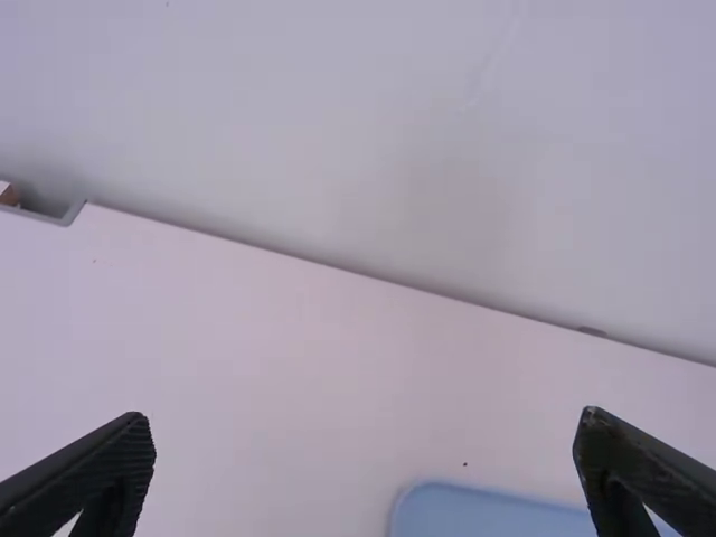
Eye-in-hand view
1. What is the distance between the camera and point (x=175, y=445)?
31.2 centimeters
2. What depth does the camera see point (x=361, y=214) at?
40.0 centimeters
3. What distance is point (x=385, y=27) from the camera at?
26.9 centimeters
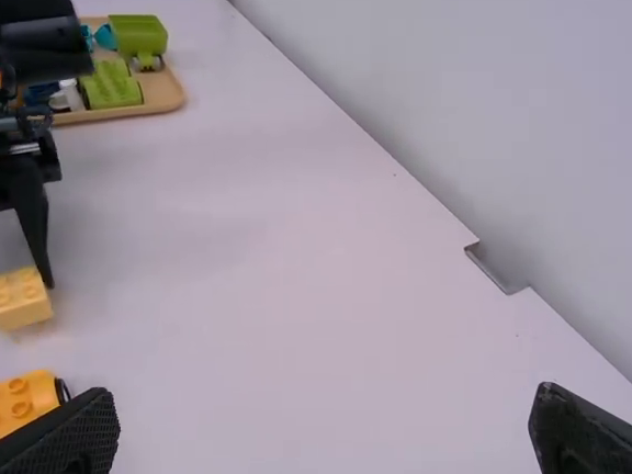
4. What is the distance between the camera and point (x=506, y=221)?
43.8 centimeters
5. What depth does the camera see point (x=392, y=232) at?
43.2 centimeters
6. What distance is point (x=263, y=99) from the camera at?
58.4 centimeters
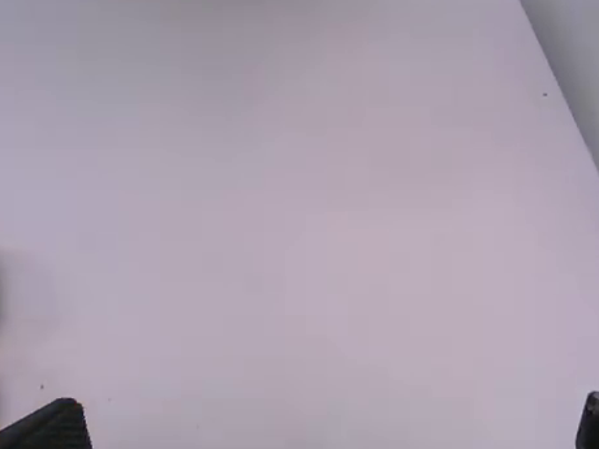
7. What is the distance between the camera and point (x=520, y=363)?
27.3 centimeters
8. What depth does the camera see point (x=427, y=357) at?
25.7 centimeters
9. What distance is point (x=378, y=61) from the camera at?
34.3 centimeters
